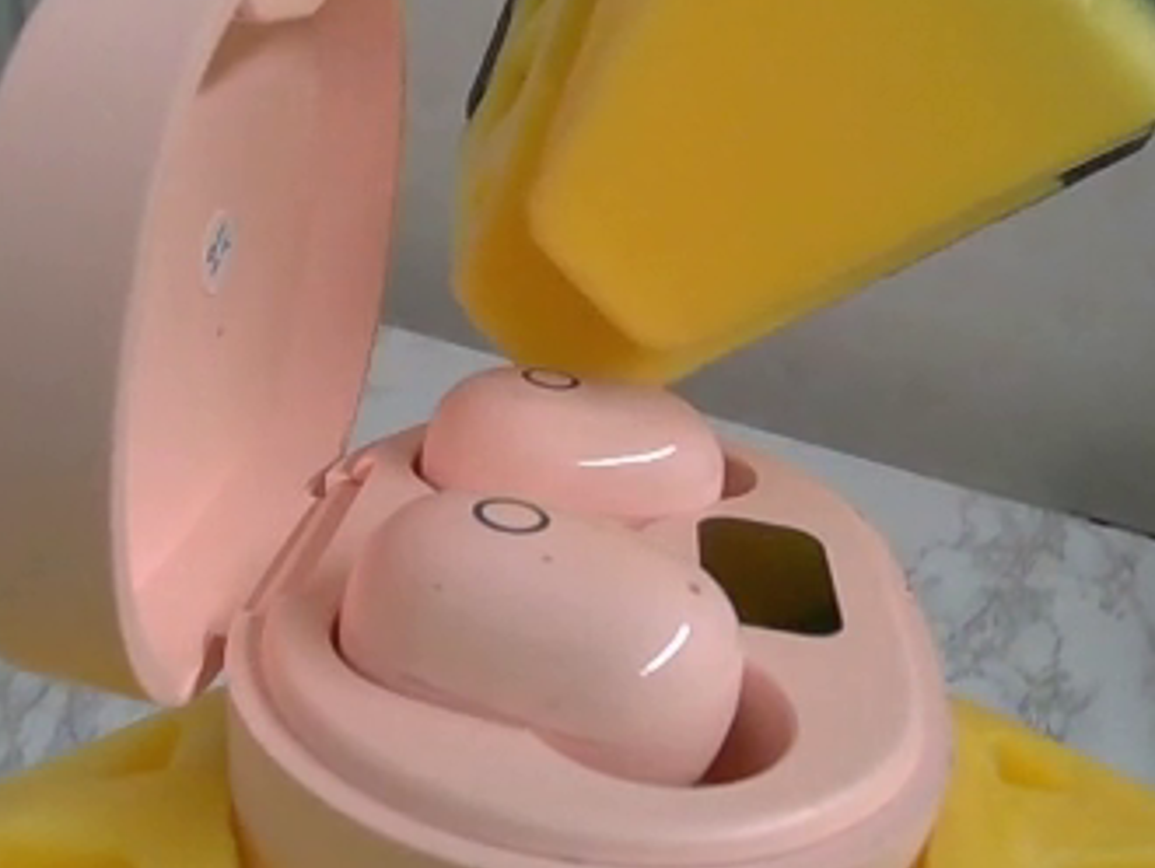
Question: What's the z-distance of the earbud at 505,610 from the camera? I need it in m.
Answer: 0.065 m

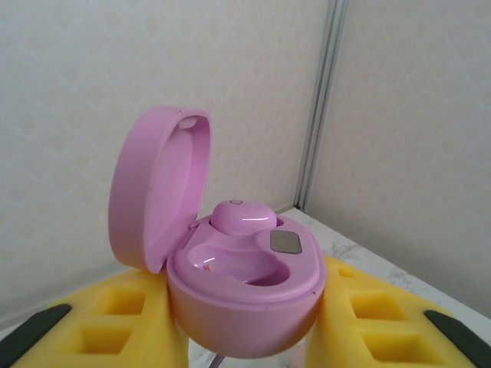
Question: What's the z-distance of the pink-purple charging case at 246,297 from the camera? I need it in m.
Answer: 0.065 m

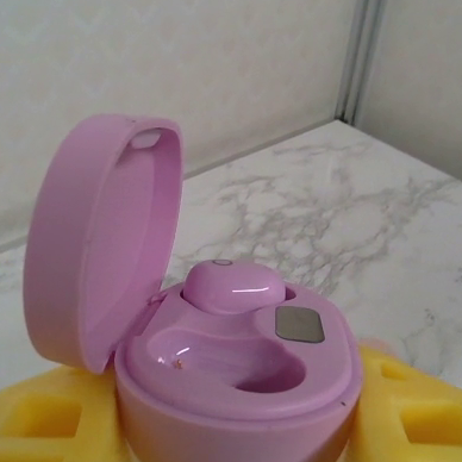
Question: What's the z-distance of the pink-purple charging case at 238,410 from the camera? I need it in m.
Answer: 0.060 m

